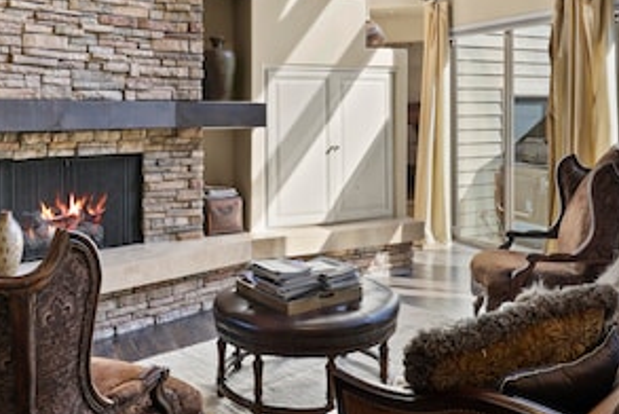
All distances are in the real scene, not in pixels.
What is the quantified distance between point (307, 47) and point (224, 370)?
123 inches

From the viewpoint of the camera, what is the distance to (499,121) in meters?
6.94

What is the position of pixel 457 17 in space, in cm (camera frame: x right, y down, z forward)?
(157, -201, 701)

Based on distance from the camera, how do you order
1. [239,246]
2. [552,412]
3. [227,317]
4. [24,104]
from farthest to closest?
[239,246], [24,104], [227,317], [552,412]

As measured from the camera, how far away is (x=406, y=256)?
6500 millimetres

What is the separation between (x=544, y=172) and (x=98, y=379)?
505 centimetres

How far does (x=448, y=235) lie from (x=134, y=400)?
18.1ft

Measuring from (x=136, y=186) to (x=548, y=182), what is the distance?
361 cm

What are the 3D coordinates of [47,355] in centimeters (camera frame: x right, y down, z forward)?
(-70, 39, 193)

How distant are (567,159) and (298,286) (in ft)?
7.91

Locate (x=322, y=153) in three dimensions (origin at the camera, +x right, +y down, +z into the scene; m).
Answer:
(0.12, -0.49, 6.04)

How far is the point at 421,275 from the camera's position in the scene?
615 cm

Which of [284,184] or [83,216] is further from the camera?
[284,184]

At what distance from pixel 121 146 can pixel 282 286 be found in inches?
85.4

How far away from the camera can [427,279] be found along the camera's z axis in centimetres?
599

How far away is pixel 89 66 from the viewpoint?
4.65 meters

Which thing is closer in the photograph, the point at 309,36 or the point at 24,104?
the point at 24,104

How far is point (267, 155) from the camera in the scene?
5785mm

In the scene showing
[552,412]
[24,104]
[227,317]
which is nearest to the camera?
[552,412]

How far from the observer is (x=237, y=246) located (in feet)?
17.5

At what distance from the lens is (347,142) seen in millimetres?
6175

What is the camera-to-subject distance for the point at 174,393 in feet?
8.27
